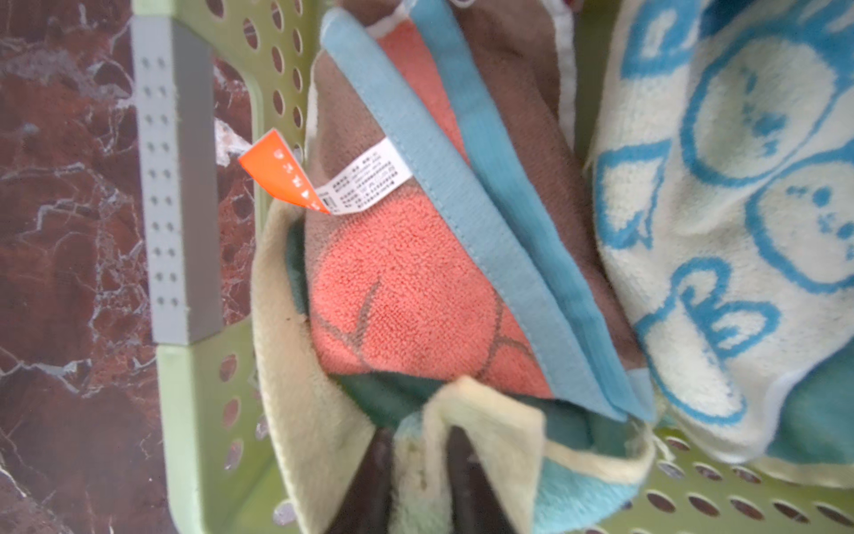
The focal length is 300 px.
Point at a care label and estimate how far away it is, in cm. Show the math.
Position in the image: (372, 176)
Opposite edges: (328, 209), (399, 155)
Size in the image = √((399 - 328)² + (209 - 155)²) = 89 px
Actual size ≈ 3.0 cm
Depth = focal length × actual size / size in the image = 300 × 3.0 / 89 = 10.1 cm
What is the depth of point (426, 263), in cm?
9.9
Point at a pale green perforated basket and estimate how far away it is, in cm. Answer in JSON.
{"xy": [227, 492], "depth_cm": 10.1}
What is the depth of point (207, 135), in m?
0.086
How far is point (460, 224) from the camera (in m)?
0.097
